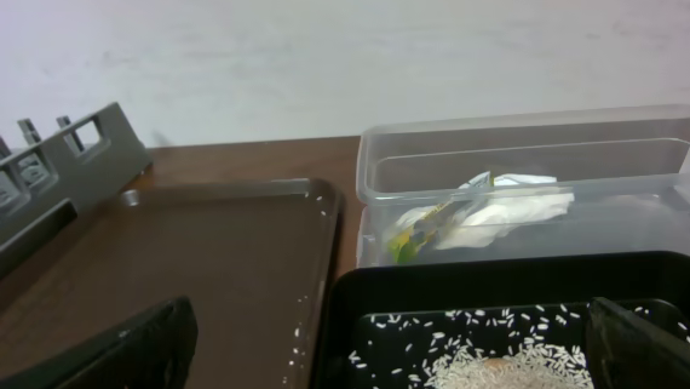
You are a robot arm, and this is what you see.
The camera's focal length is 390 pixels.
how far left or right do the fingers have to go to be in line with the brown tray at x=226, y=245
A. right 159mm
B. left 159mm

B.

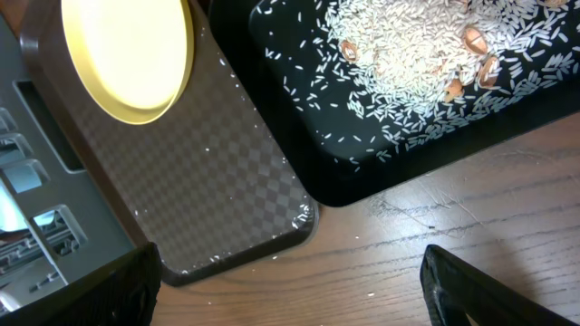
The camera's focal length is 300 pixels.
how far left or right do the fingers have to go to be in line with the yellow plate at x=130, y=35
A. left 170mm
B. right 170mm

A.

